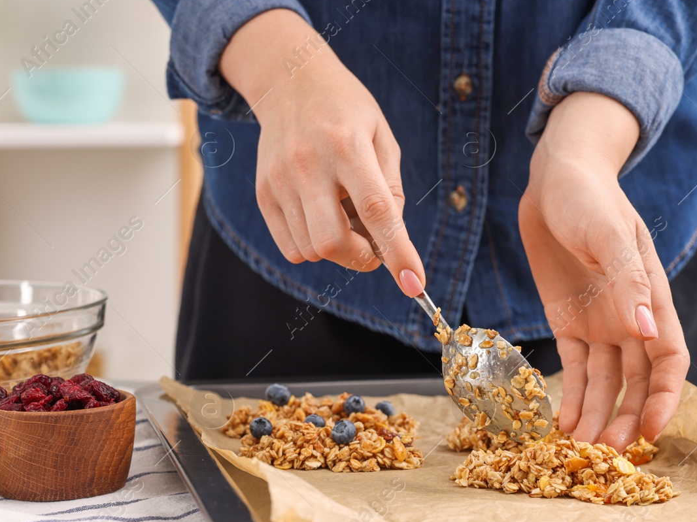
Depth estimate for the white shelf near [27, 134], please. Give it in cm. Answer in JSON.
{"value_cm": 159.2}

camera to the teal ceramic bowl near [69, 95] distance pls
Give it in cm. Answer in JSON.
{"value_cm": 160.9}

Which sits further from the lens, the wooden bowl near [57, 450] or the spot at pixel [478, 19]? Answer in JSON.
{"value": "spot at pixel [478, 19]"}

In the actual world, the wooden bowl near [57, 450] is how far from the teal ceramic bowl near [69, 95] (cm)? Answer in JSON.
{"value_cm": 87.3}

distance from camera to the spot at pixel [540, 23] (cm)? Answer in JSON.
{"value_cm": 101.1}

